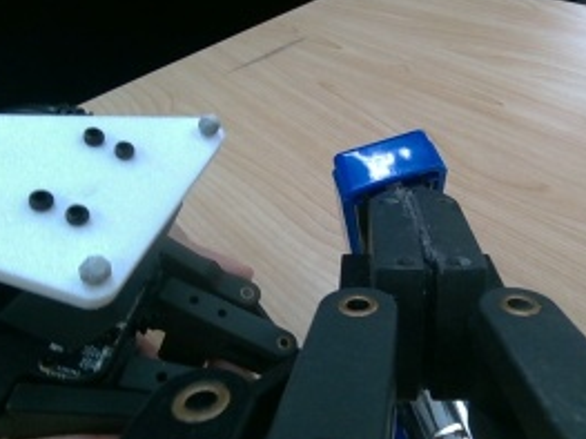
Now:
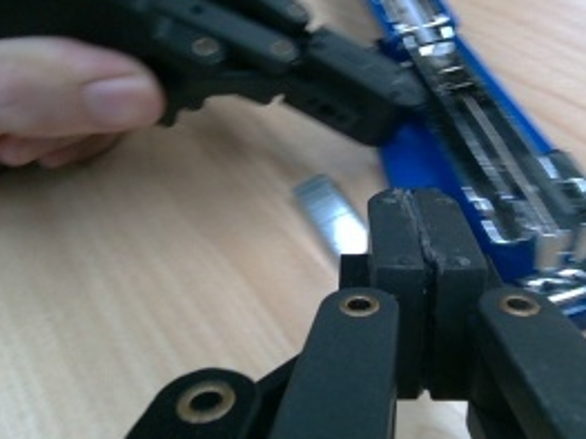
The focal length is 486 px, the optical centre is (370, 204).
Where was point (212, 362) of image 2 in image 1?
out of view
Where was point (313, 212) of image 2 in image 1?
out of view
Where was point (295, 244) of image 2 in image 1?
out of view
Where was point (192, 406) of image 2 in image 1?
on the gripper
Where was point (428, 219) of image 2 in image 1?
on the gripper
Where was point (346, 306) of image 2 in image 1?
on the gripper
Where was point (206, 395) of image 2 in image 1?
on the gripper
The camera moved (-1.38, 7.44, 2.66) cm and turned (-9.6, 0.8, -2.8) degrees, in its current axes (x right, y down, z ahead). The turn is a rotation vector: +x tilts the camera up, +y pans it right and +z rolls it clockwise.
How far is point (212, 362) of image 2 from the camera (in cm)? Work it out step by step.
Match in image 1: out of view, so can't triangulate
Depth ≈ 13.7 cm
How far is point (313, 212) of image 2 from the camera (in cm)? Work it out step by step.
Match in image 1: out of view, so can't triangulate
Depth ≈ 16.2 cm
